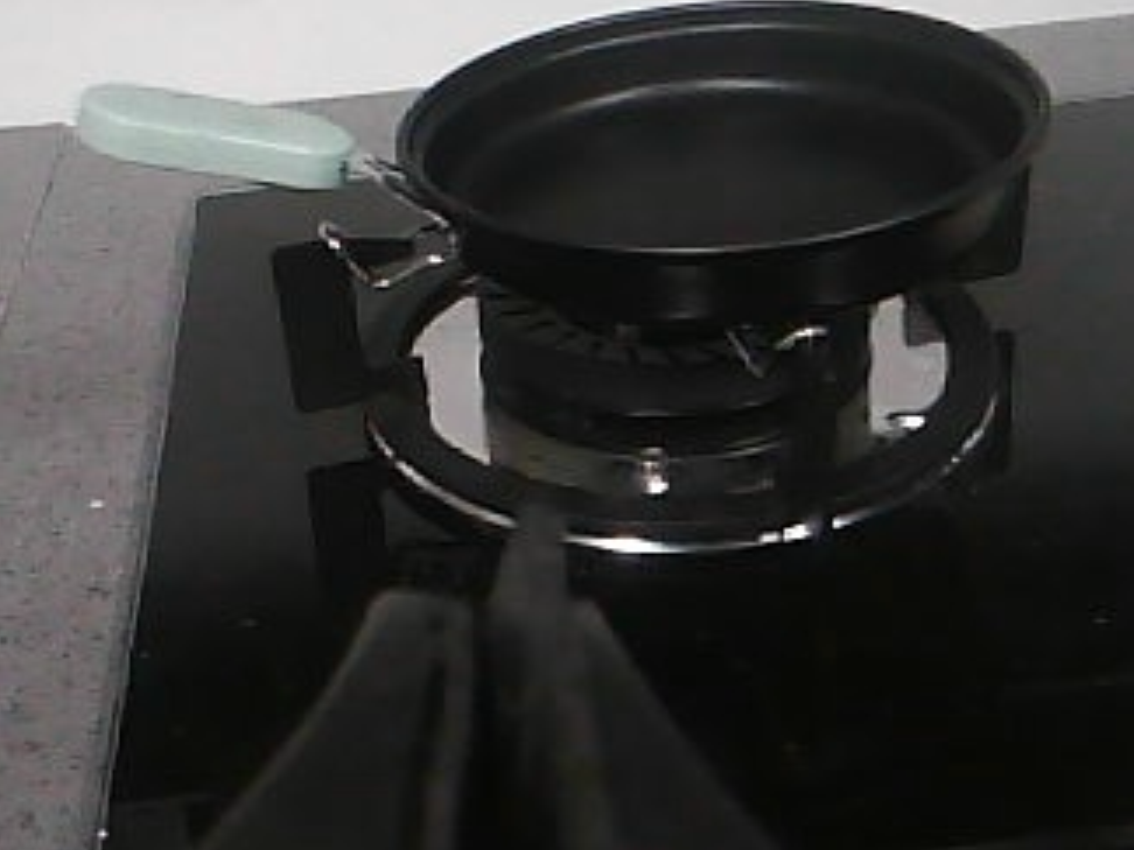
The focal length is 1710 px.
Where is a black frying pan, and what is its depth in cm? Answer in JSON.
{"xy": [705, 162], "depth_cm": 49.7}
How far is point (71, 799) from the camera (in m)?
0.369
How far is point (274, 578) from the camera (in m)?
0.426
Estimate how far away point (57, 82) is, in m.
0.725
